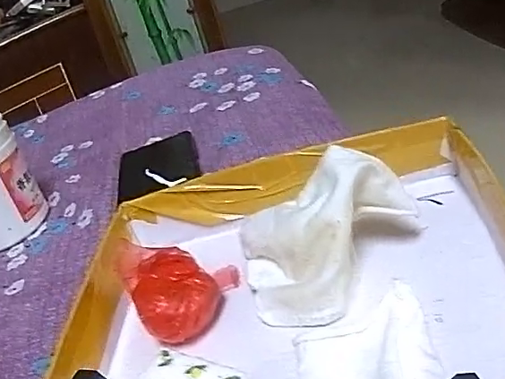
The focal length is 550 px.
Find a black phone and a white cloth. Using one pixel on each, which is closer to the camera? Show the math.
Black phone: pixel (161, 159), depth ≈ 50.8 cm
White cloth: pixel (321, 244), depth ≈ 27.5 cm
Compare the depths: 27.5 < 50.8
Answer: white cloth
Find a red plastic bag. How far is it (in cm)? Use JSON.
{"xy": [174, 299], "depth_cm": 28.8}
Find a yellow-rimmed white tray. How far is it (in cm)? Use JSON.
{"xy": [500, 294], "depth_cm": 25.8}
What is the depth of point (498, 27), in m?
2.58
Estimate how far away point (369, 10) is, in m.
3.51
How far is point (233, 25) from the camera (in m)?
3.96
